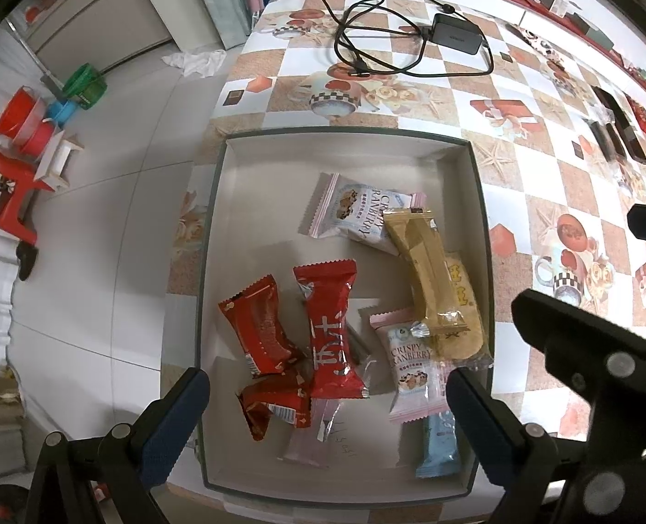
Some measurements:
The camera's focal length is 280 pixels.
Along the camera's viewing axis, the tray at (x=480, y=234) is 19.4 cm out.
The straight-line distance between point (x=192, y=261) and the gold bar at (x=426, y=266) is 19.0 cm.
From the lens, the blue pack at (x=440, y=445) is about 16.4 cm away.
As for point (x=133, y=158) and the gold bar at (x=426, y=266), the farther away is point (x=133, y=158).
From the blue pack at (x=440, y=445) to the tray at (x=480, y=234) it is 16.3 cm.
